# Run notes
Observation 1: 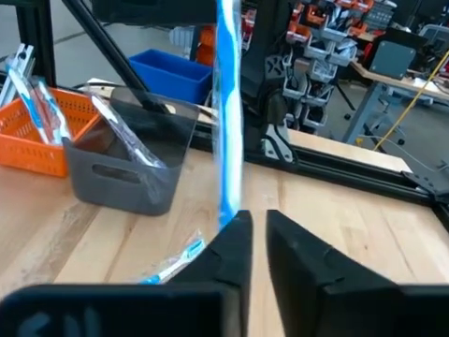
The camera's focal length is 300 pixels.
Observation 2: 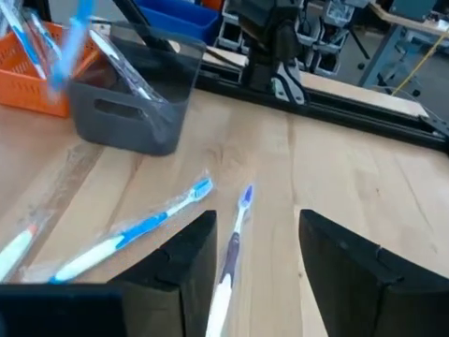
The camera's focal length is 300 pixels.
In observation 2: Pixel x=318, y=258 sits 0.09 m from the camera.
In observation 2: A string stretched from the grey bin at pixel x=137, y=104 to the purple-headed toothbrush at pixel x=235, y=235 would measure 0.17 m.
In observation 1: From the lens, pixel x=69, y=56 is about 2.82 m away.
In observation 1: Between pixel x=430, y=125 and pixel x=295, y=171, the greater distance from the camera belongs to pixel x=430, y=125.
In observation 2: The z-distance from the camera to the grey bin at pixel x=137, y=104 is 0.32 m.
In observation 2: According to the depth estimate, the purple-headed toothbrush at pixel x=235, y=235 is 0.31 m from the camera.
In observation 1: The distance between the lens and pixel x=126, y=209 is 0.37 m.
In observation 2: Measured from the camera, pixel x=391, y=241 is 0.35 m away.
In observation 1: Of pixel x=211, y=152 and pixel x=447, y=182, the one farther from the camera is pixel x=447, y=182.
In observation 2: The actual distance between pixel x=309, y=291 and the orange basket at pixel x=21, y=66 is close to 0.46 m.
